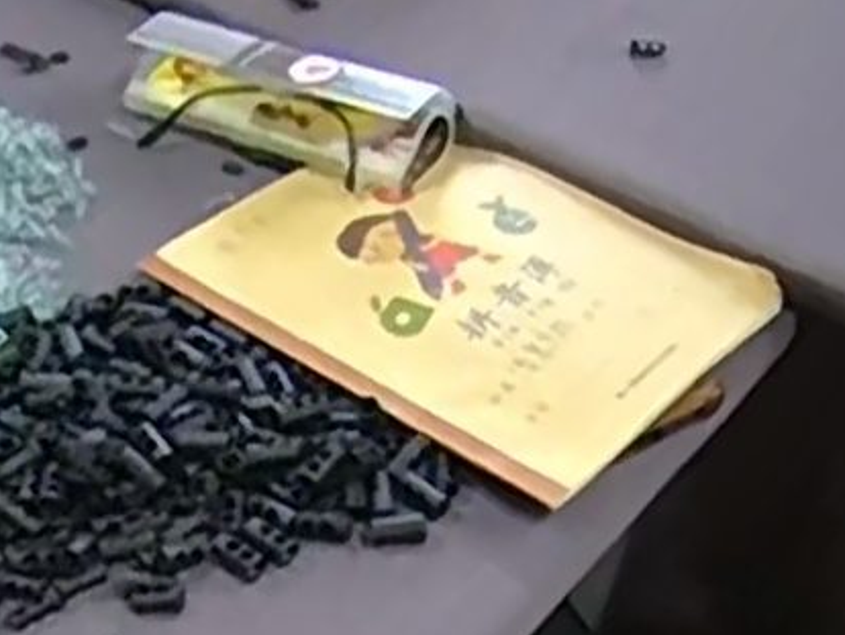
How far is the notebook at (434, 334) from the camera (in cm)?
55.5
